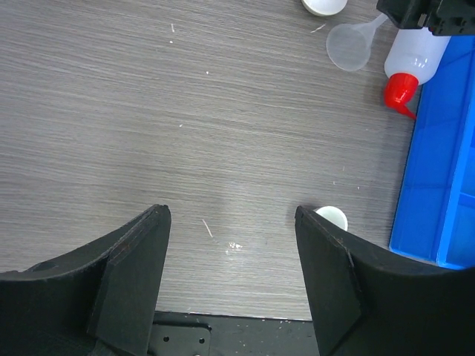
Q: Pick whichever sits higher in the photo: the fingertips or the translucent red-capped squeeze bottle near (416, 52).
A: The translucent red-capped squeeze bottle near (416, 52)
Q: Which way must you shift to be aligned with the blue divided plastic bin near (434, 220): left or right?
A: right
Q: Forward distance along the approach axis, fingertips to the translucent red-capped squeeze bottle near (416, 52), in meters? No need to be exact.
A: 0.25
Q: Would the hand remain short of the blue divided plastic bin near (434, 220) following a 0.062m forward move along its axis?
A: Yes
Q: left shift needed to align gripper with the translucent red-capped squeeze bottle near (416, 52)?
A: No
